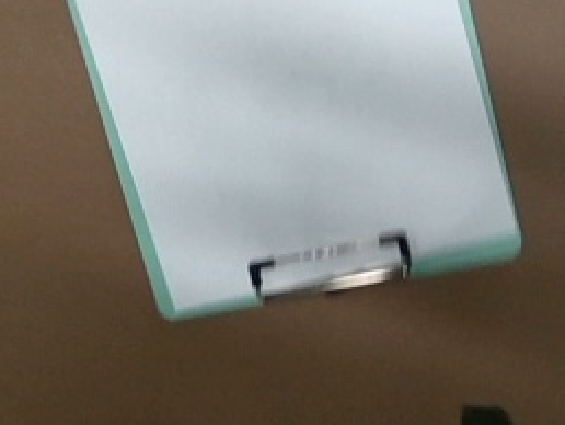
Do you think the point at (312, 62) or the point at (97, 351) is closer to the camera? point at (312, 62)
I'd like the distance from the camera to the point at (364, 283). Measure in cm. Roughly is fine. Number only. 51
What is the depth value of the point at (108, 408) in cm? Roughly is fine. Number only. 56
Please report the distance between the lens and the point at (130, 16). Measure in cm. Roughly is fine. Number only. 48
